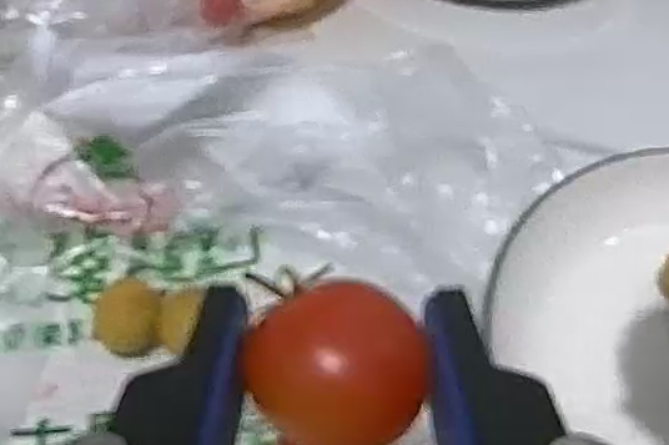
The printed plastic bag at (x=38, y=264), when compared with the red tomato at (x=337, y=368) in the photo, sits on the left.
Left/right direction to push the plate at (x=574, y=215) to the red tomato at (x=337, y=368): left.
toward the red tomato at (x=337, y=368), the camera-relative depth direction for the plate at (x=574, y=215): closer
